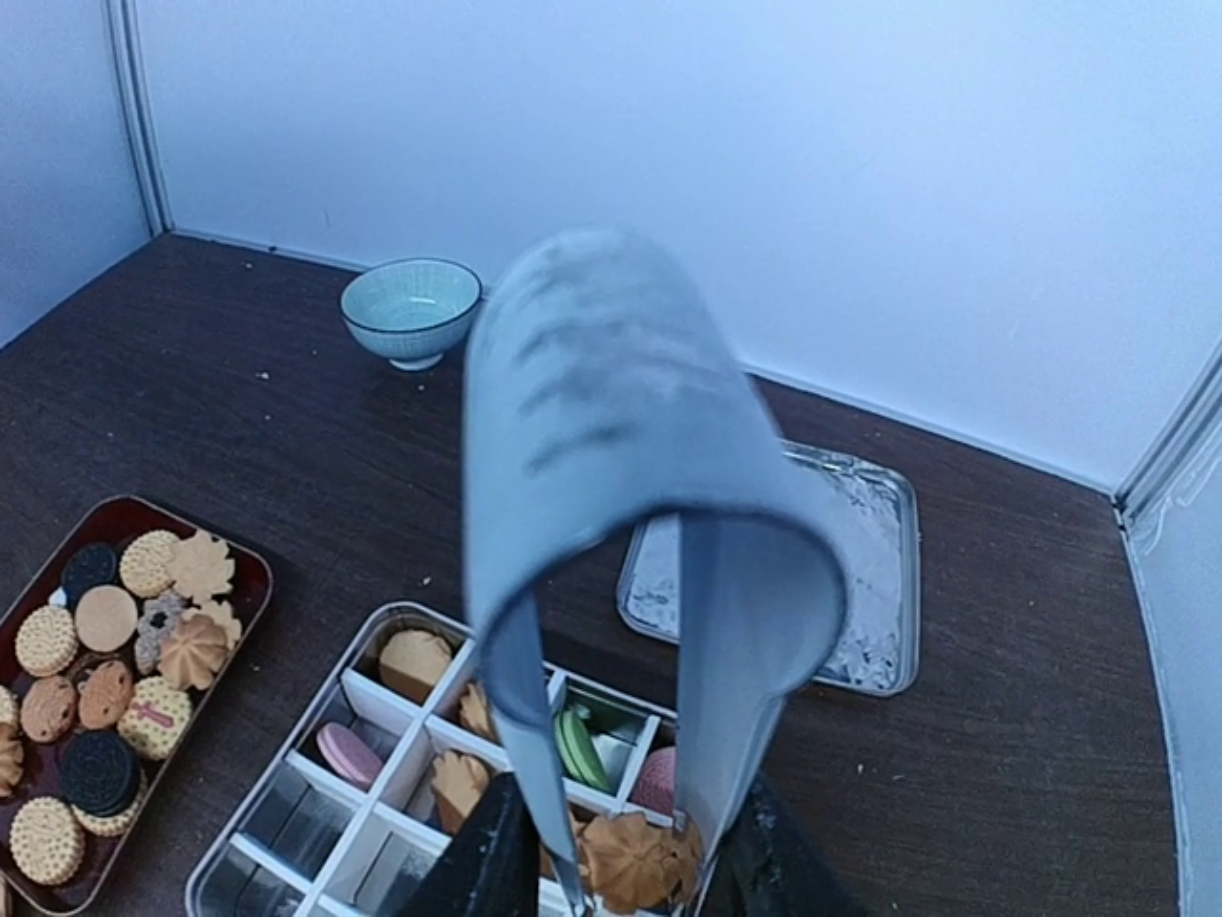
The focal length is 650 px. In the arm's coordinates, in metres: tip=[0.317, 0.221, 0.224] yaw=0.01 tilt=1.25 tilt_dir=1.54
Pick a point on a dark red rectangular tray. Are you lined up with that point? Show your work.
Dark red rectangular tray: pixel (117, 520)
Going straight down, the gripper lands: below the picture
Gap right in the picture ≈ -0.321 m
Gap up in the picture ≈ 0.191 m
Picture right, in the arm's axes = (cos(yaw), sin(yaw)) = (cos(0.01), sin(0.01)) = (1.000, 0.010)
Picture up, in the arm's axes = (-sin(yaw), cos(yaw)) = (-0.010, 1.000)
Move = gap right · picture right + gap up · picture up = -0.321 · (1.000, 0.010) + 0.191 · (-0.010, 1.000) = (-0.323, 0.188) m
New position = tip + move = (0.317, 0.221) + (-0.323, 0.188) = (-0.006, 0.409) m
Length of the move = √((-0.323)² + 0.188²) = 0.374 m
Lined up (within 0.02 m)? 0.374 ≥ 0.02, so no
